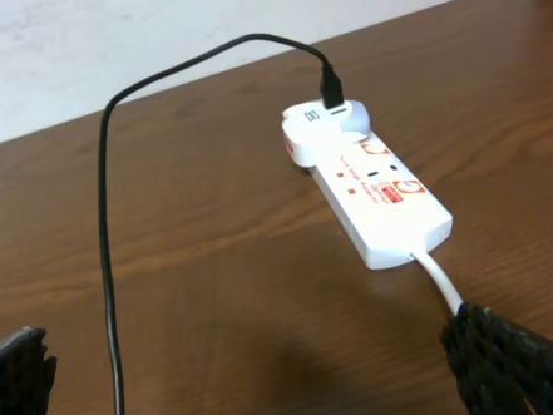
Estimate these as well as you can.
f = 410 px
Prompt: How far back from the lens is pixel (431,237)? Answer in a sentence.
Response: It's roughly 11.1 inches from the lens.

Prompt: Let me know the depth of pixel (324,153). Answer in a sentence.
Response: Its depth is about 13.2 inches.

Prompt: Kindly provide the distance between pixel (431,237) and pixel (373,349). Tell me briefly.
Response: approx 3.4 inches

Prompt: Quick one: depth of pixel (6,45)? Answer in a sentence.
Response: The camera is 19.4 inches from pixel (6,45).

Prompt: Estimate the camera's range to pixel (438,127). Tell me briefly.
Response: Approximately 15.6 inches.

